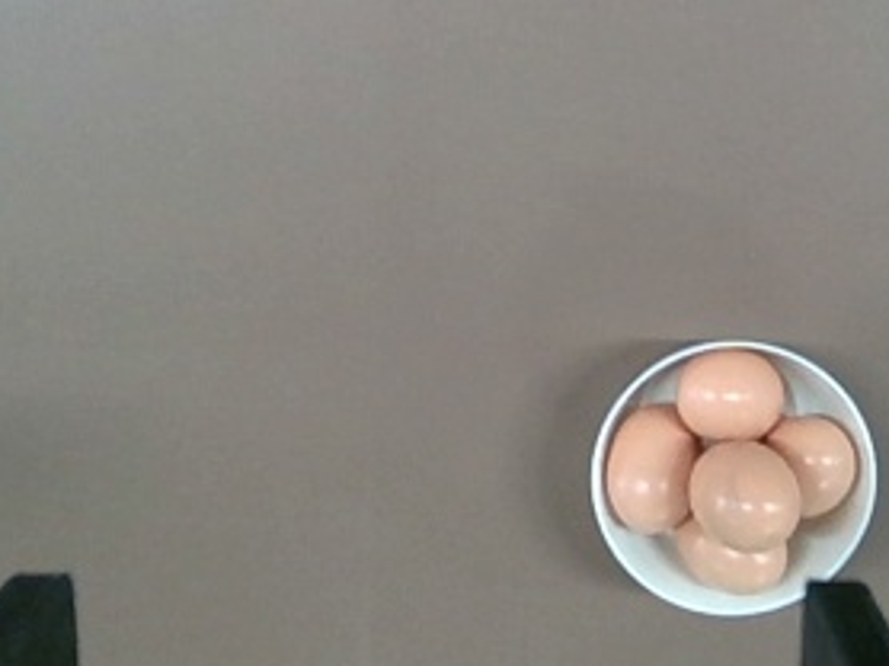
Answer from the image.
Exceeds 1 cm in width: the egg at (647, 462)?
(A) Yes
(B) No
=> (A) Yes
